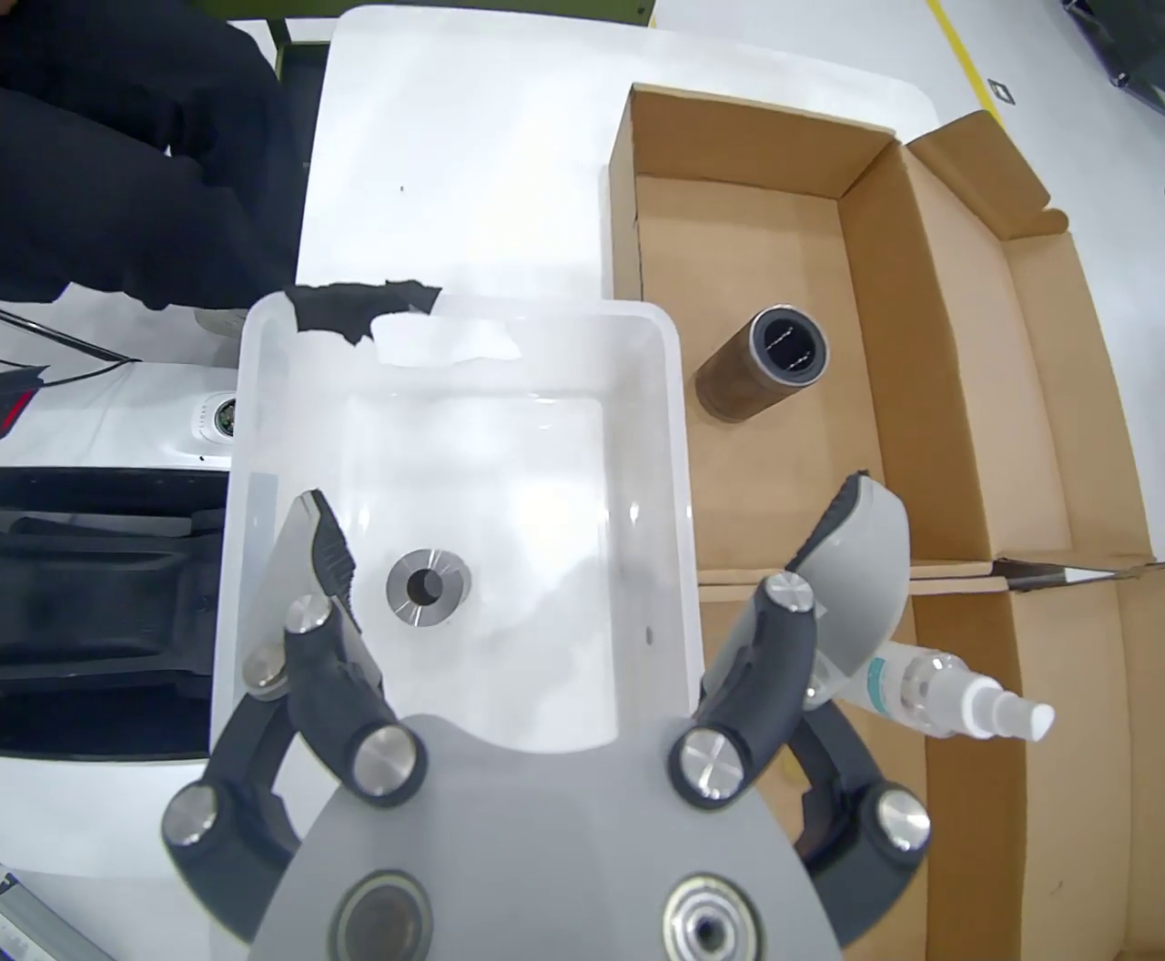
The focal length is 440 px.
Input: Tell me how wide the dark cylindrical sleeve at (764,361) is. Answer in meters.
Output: 0.051 meters
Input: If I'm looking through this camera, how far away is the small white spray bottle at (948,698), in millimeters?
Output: 178 millimeters
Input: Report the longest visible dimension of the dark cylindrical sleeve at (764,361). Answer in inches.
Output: 3.3 inches
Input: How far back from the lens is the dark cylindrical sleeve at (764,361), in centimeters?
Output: 24.1 centimeters
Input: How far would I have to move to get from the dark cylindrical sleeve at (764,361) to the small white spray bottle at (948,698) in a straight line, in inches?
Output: 7.2 inches
